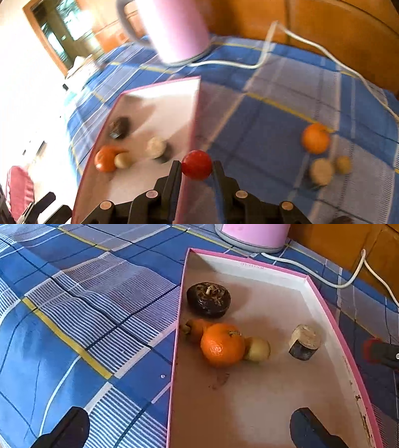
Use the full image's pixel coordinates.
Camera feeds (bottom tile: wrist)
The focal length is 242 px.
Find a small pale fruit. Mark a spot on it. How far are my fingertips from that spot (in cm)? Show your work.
Where the fingertips would meet: at (189, 400), depth ≈ 13.1 cm
Small pale fruit: at (256, 349), depth ≈ 20.8 cm
Forward = object depth - fingertip depth = 20.8 - 13.1 = 7.7 cm
Right of the fingertips ≈ 6.0 cm
Down from the fingertips ≈ -2.4 cm
Total distance = √(forward² + right² + down²) = √(7.7² + 6.0² + (-2.4)²) = 10.1 cm
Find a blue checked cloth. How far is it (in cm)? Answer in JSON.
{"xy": [66, 307], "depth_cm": 23.3}
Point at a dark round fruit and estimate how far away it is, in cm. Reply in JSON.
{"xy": [208, 299], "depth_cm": 24.4}
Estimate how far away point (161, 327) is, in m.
0.237
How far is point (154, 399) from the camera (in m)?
0.181
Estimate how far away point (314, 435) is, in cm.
8.2
